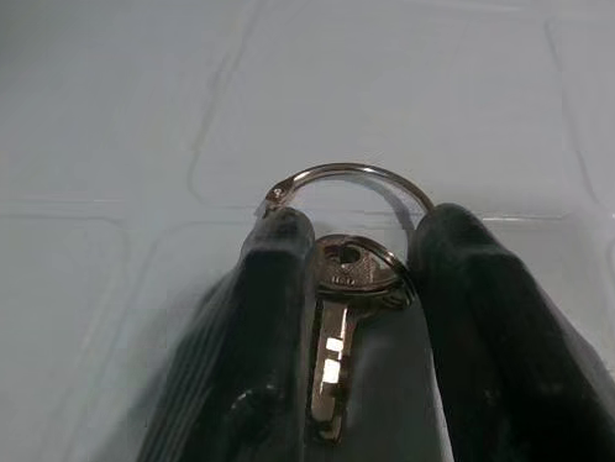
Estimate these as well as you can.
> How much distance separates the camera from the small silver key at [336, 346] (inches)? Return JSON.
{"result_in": 3.9}
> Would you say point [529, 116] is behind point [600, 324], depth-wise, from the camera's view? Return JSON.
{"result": true}
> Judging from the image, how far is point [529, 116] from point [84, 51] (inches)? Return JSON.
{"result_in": 5.4}
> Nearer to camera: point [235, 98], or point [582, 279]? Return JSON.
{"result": "point [582, 279]"}
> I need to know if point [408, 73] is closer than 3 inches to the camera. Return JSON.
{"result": false}
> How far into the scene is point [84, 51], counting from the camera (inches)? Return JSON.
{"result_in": 5.8}
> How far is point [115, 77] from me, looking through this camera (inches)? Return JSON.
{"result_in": 5.6}
